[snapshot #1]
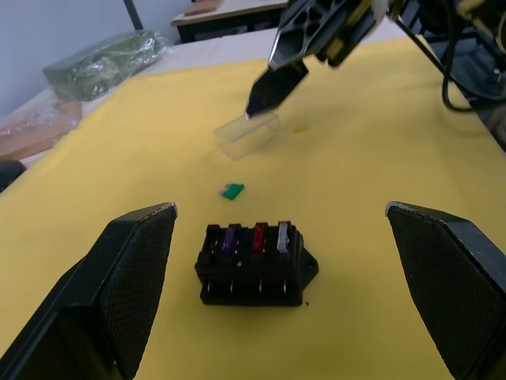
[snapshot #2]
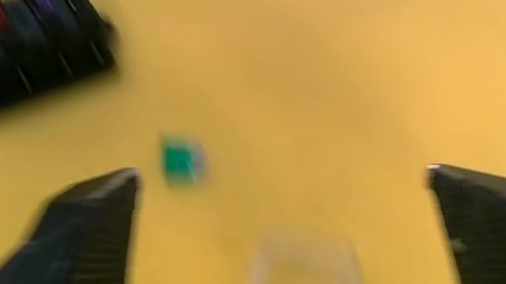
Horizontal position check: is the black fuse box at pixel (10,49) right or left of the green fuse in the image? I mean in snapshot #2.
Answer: left
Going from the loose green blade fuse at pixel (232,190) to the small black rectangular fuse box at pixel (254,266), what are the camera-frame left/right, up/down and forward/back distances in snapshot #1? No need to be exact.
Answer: 1 inch to the right / 2 inches down / 4 inches back
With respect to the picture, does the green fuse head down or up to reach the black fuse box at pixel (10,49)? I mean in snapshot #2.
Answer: up
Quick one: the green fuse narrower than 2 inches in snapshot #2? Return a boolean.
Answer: true
